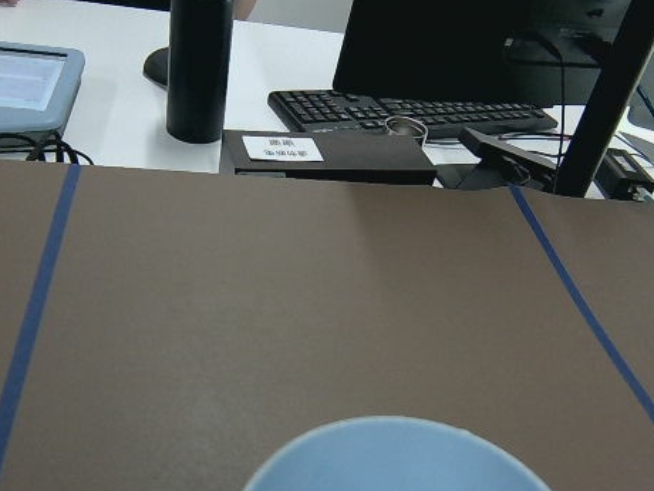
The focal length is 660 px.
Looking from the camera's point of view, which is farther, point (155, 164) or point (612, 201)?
point (155, 164)

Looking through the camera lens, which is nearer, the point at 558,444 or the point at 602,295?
the point at 558,444

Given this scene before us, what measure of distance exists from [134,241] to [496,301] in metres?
0.27

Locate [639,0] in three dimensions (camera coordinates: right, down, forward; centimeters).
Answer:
(29.5, -23.1, 62.5)

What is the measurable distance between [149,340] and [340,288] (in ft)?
0.47

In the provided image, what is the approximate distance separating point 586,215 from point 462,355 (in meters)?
0.26

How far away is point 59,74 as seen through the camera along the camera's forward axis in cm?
81.5

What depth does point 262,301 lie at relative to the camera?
0.45m

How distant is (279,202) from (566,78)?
390mm

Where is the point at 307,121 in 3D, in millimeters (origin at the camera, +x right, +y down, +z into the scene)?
(-25, -162, 864)

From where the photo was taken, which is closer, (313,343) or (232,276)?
(313,343)

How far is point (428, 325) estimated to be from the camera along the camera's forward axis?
46.2 centimetres

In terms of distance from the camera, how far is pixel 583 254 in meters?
0.57

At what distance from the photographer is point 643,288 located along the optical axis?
548 millimetres

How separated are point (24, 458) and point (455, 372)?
0.26 m

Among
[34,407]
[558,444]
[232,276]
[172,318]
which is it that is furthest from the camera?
[232,276]

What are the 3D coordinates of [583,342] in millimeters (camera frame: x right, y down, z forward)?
(188, 71, 478)

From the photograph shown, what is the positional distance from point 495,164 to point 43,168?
512mm

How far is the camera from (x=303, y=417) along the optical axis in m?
0.38

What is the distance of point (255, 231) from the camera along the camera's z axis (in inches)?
20.20

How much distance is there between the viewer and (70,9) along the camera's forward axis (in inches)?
42.43

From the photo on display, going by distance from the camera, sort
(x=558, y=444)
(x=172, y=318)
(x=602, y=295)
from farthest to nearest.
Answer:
(x=602, y=295), (x=172, y=318), (x=558, y=444)

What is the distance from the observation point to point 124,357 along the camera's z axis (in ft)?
1.28
